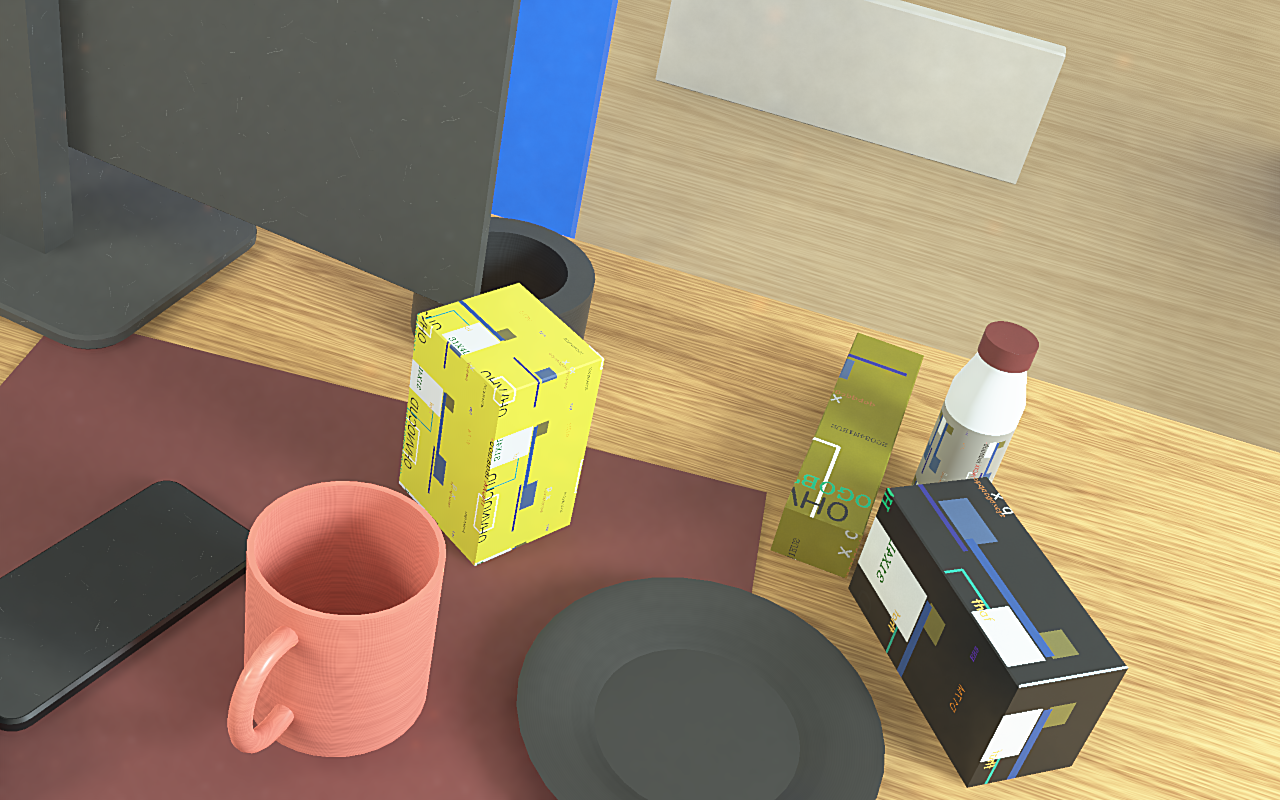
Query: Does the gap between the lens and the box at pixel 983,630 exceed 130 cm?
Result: No.
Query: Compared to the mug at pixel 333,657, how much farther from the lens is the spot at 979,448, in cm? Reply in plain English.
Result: By about 20.1 cm.
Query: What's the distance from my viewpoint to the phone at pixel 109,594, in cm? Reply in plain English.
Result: It's 70.2 cm away.
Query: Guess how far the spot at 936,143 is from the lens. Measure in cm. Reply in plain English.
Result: 294.7 cm.
